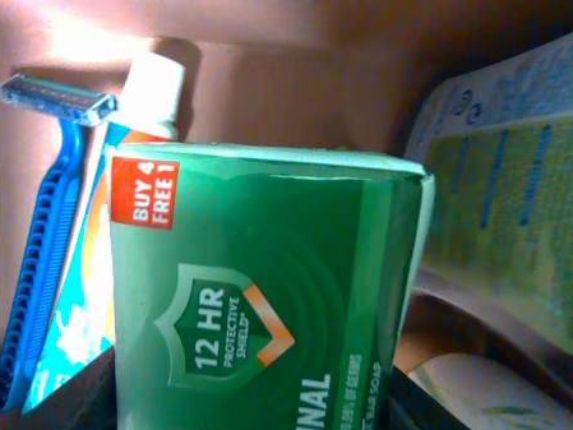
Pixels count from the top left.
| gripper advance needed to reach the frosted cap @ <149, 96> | 5.9 cm |
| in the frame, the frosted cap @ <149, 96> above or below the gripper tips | above |
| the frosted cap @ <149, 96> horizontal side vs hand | left |
